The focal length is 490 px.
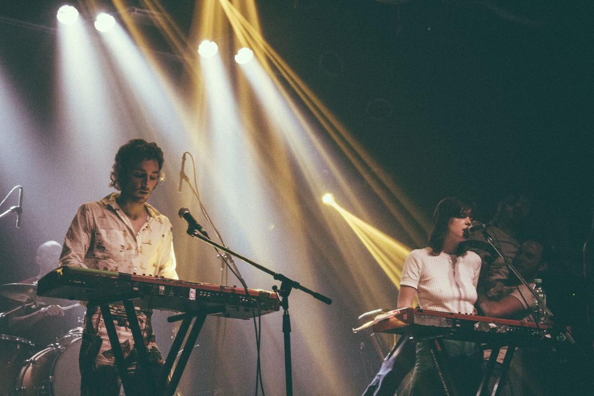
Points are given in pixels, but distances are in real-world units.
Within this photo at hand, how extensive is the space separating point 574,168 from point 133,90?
21.2 feet

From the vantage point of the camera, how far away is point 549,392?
3.88 metres

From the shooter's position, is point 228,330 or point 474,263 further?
point 228,330

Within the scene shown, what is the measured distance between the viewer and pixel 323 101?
7.62 metres

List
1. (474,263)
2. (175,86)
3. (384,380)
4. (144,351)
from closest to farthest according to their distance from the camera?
(144,351) → (384,380) → (474,263) → (175,86)

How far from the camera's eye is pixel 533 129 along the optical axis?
20.4 feet

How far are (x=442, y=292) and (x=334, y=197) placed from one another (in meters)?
4.97

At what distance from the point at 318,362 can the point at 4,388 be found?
4.43 metres

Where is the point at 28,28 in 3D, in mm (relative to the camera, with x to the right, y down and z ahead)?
(-3811, -2402, 6953)

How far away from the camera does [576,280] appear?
4.84m

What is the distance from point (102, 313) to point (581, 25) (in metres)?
5.75

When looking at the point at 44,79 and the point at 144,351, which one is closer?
the point at 144,351

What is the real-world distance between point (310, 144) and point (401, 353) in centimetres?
537

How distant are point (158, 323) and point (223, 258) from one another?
3.67 meters

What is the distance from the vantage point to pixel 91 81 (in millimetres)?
7535

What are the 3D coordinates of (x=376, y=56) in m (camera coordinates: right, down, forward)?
(1.10, -1.96, 6.77)

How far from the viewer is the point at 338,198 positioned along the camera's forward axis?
849 centimetres

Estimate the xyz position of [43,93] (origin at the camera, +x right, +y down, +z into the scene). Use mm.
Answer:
(-3698, -1517, 7133)

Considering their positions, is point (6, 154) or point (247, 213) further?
point (247, 213)

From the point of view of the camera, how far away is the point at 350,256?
8422 mm

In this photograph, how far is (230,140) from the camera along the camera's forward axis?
8484 mm

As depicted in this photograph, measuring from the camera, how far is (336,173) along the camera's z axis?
8.46m

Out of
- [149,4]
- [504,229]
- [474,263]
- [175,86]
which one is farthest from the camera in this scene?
[175,86]
